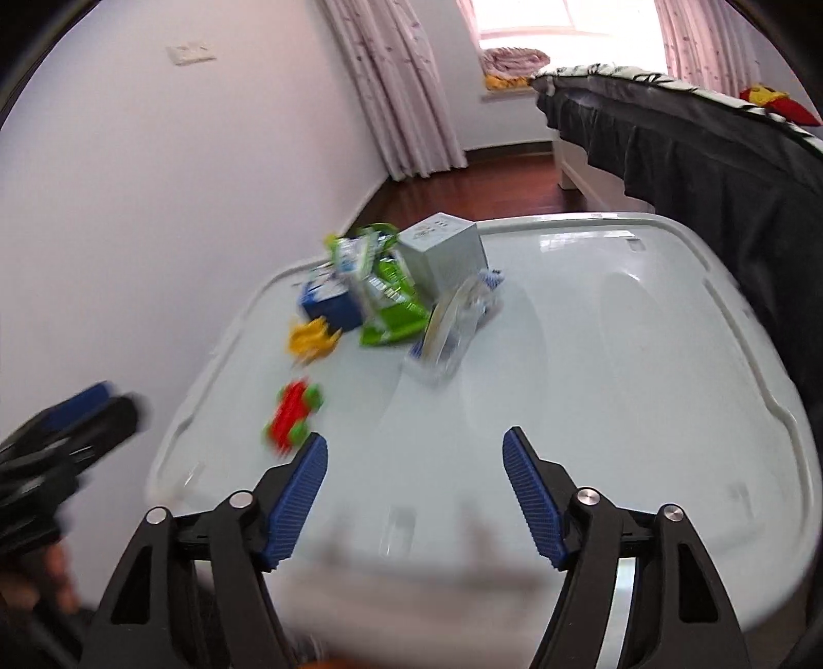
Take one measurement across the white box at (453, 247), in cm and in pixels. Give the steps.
Actual size ≈ 7.2 cm
Edge pixels: (409, 270), (479, 235)
Apparent size = √((479 - 409)² + (270 - 235)²) = 78 px
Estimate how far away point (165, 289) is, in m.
0.499
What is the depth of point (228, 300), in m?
0.678
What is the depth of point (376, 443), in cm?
22.4
